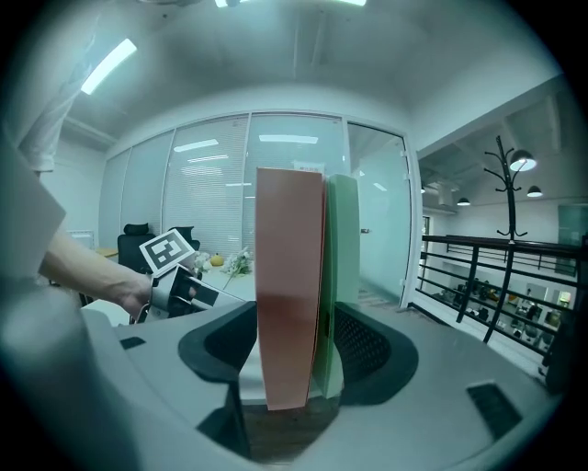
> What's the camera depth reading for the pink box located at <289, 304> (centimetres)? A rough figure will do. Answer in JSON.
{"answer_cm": 9}
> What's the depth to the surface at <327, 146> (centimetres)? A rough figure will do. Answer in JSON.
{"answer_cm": 138}
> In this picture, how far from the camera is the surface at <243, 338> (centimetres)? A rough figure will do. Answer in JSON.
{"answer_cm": 7}
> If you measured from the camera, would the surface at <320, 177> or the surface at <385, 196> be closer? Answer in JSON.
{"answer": "surface at <320, 177>"}
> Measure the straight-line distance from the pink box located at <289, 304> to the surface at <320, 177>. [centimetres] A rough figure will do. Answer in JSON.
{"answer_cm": 9}
